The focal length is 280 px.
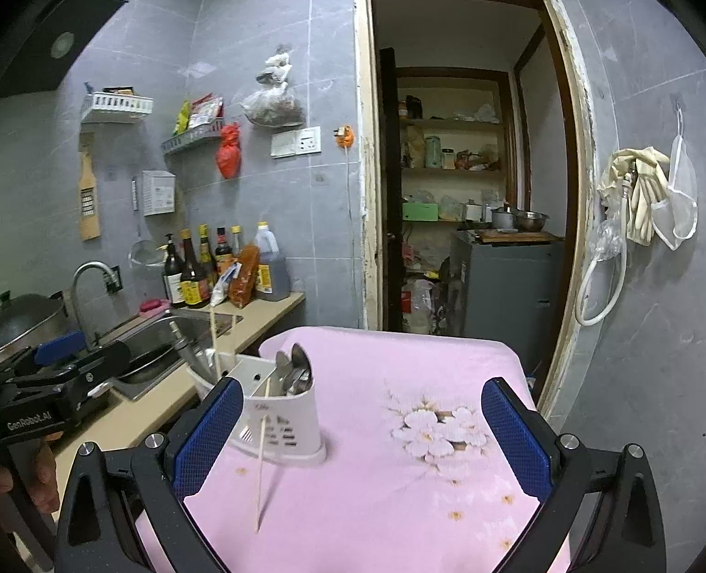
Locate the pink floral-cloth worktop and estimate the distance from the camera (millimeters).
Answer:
(404, 505), 247 millimeters

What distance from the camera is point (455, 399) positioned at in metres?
0.43

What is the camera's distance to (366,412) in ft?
1.36

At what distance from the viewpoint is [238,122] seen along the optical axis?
837 mm

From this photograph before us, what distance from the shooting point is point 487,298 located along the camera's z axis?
1.16 metres

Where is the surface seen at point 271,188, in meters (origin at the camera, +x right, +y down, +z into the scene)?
(-0.273, -0.331, 0.884)

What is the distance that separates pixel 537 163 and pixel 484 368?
153.3 centimetres

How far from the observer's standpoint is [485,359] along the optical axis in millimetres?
516

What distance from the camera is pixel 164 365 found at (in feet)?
1.82

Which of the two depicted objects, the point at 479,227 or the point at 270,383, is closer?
the point at 270,383

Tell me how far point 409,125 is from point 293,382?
6.777ft

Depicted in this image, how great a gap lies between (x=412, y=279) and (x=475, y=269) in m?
0.84

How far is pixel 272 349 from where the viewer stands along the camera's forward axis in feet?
2.08

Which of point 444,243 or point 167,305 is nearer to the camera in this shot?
point 167,305

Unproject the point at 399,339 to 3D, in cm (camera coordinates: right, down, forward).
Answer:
(10.1, 11.5, 60.1)

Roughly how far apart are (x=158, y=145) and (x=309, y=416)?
3.645 ft

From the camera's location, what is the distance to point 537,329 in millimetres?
1152

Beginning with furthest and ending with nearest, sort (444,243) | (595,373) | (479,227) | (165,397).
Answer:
(444,243), (479,227), (595,373), (165,397)
